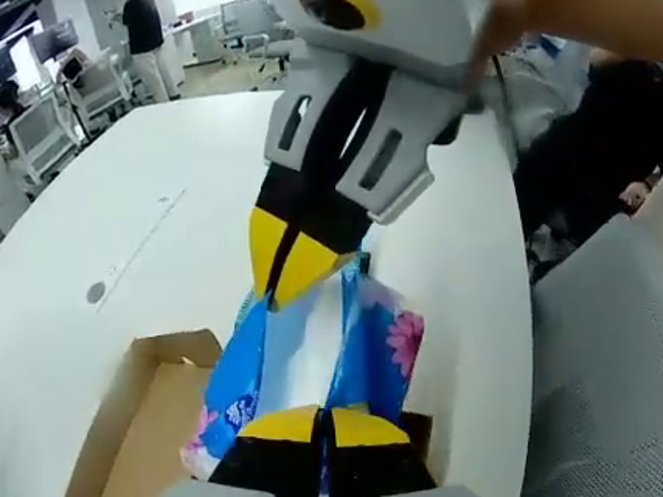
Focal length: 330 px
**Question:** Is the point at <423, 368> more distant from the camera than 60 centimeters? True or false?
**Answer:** False.

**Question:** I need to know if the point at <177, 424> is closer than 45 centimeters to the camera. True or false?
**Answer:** True.

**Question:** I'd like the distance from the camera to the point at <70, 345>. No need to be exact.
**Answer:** ~35 centimeters.

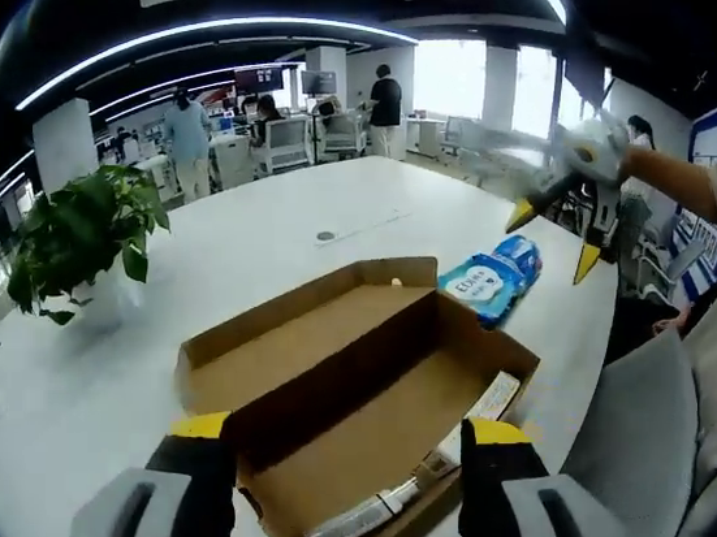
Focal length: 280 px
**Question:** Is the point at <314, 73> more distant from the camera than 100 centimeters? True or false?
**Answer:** True.

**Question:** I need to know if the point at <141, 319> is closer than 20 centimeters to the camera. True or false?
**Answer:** False.

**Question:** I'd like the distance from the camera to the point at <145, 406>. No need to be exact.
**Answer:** ~25 centimeters.

